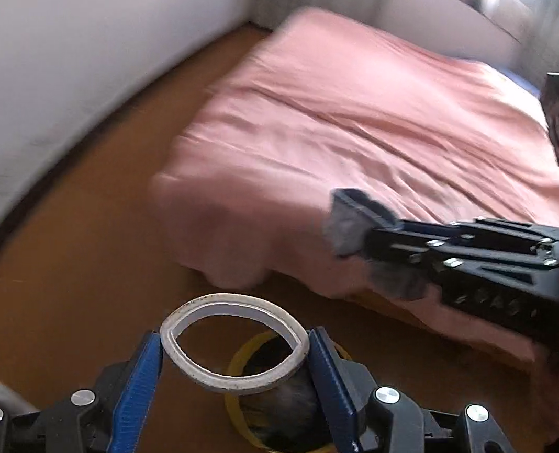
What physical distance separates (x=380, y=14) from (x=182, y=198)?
261.4cm

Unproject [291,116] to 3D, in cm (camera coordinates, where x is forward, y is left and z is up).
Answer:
(71.5, -3.2, 25.3)

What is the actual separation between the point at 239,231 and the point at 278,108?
35.8cm

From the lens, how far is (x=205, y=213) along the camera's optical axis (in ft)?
1.686

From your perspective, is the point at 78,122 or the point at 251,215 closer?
the point at 251,215

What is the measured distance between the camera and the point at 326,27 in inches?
57.46

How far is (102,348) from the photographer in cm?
66.0

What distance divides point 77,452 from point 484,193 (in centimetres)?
106.4

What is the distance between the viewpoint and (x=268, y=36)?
2.349 metres

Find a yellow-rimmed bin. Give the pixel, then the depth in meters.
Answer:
(238, 420), 0.449 meters

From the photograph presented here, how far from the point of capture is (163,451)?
0.556 metres

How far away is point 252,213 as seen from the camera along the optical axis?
50.3 cm

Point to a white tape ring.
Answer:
(178, 329)

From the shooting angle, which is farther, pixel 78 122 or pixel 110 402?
pixel 78 122

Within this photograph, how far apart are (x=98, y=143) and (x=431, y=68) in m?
1.801

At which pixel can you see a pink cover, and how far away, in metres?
[360,125], 0.794 metres

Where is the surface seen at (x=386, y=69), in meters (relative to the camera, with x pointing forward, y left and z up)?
(1.275, -0.501, 0.709)

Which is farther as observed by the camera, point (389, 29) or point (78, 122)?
point (389, 29)

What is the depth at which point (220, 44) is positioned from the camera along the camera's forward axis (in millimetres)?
1993

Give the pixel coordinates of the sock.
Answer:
(349,225)

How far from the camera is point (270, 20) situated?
2421 millimetres
